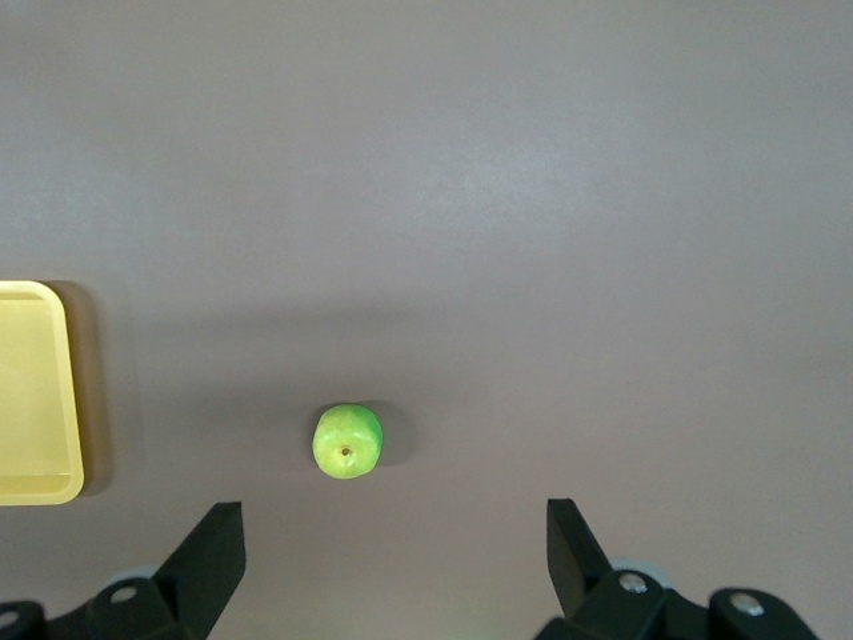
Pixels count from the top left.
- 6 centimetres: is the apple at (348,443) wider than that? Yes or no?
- yes
